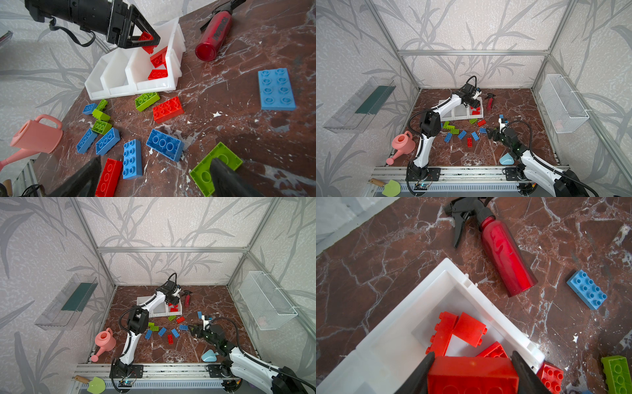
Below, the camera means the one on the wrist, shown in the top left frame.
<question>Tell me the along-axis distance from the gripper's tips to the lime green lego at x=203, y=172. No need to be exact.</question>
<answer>3 cm</answer>
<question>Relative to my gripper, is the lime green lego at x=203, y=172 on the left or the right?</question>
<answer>right</answer>
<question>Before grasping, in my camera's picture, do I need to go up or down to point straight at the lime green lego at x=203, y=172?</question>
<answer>down</answer>
